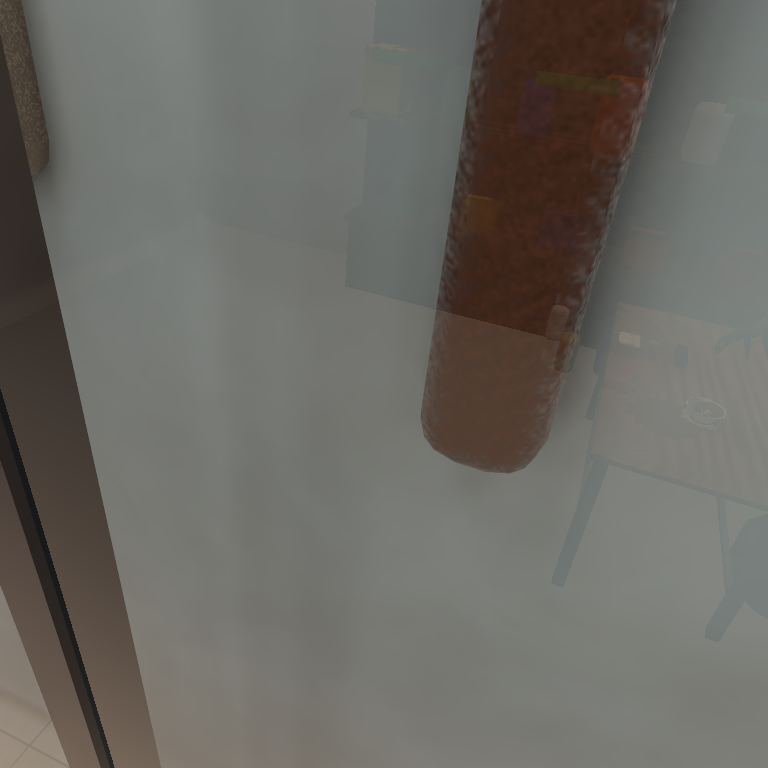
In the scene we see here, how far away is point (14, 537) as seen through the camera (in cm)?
64.1

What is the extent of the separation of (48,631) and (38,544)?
143 millimetres

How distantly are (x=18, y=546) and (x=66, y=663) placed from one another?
0.20 metres

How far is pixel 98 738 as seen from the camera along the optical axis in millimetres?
864

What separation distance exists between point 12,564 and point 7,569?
0.02 metres

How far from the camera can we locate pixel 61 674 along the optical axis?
2.540ft

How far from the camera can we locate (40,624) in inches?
28.49

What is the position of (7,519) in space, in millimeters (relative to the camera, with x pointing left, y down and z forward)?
(379, 137, 628)

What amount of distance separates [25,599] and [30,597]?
0.044ft

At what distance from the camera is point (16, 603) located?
720mm

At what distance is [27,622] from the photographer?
2.410 ft

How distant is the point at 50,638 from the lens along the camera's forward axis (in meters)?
0.73

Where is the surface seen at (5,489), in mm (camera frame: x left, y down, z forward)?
(364, 102, 599)

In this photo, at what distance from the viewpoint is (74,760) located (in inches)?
36.11

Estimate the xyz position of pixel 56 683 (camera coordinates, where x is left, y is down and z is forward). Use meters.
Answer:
(0.418, 0.382, 0.795)

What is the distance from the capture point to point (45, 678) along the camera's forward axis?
80.1 cm
